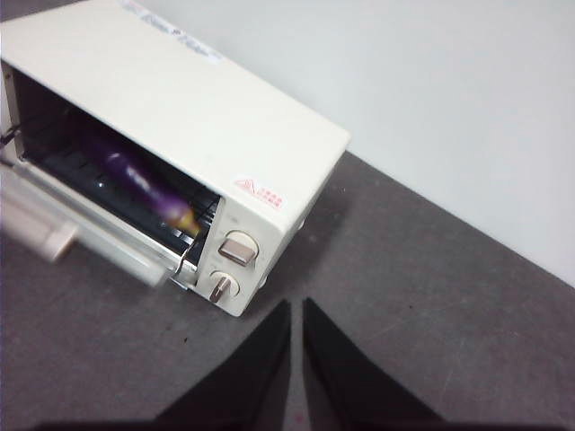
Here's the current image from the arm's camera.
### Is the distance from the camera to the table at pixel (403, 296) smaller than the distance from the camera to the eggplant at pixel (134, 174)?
No

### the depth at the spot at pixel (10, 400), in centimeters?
37.8

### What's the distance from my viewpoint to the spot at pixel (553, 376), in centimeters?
64.8

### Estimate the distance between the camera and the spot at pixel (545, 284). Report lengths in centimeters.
80.2

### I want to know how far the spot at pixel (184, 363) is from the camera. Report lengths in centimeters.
46.1

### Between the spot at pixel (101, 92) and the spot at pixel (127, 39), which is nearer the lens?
spot at pixel (101, 92)

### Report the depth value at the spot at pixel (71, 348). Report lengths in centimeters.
42.7

